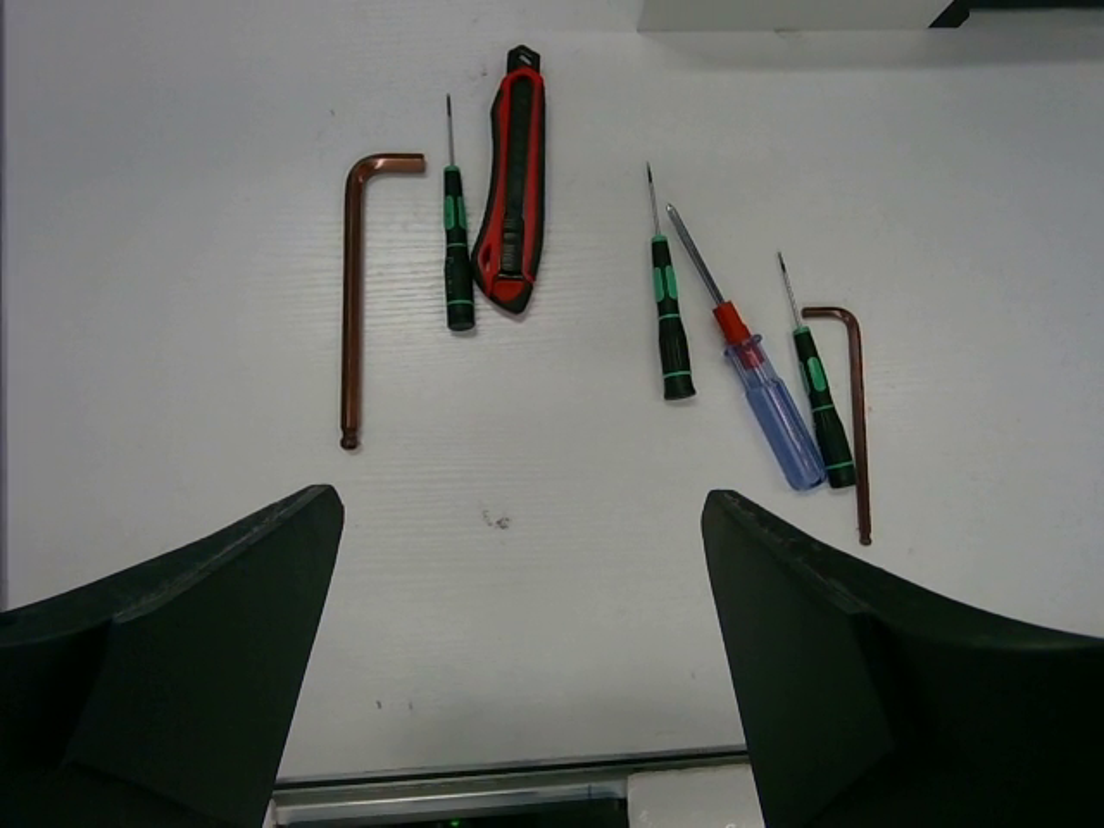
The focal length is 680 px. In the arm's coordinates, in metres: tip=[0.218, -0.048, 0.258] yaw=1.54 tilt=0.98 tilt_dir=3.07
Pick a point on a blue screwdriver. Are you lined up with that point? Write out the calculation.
Blue screwdriver: pixel (768, 397)
Where the gripper would land if it went straight down: (511, 494)
Offset right in the picture ≈ 0.149 m
Offset up in the picture ≈ 0.057 m
Picture right, in the arm's axes = (cos(yaw), sin(yaw)) = (cos(1.54), sin(1.54)) = (0.031, 1.000)
Picture up, in the arm's axes = (-sin(yaw), cos(yaw)) = (-1.000, 0.031)
Move = offset right × picture right + offset up × picture up = 0.149 × (0.031, 1.000) + 0.057 × (-1.000, 0.031) = (-0.052, 0.151) m
Target = tip + move = (0.218, -0.048) + (-0.052, 0.151) = (0.166, 0.103) m
Length of the move = √((-0.052)² + 0.151²) = 0.160 m
Lined up (within 0.02 m)? 0.160 ≥ 0.02, so no
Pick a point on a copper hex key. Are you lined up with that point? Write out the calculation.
Copper hex key: pixel (354, 294)
Where the gripper would land if it went straight down: (511, 494)
Offset right in the picture ≈ -0.093 m
Offset up in the picture ≈ 0.116 m
Picture right, in the arm's axes = (cos(yaw), sin(yaw)) = (cos(1.54), sin(1.54)) = (0.031, 1.000)
Picture up, in the arm's axes = (-sin(yaw), cos(yaw)) = (-1.000, 0.031)
Move = offset right × picture right + offset up × picture up = -0.093 × (0.031, 1.000) + 0.116 × (-1.000, 0.031) = (-0.119, -0.089) m
Target = tip + move = (0.218, -0.048) + (-0.119, -0.089) = (0.099, -0.137) m
Length of the move = √((-0.119)² + (-0.089)²) = 0.149 m
Lined up (within 0.02 m)? 0.149 ≥ 0.02, so no
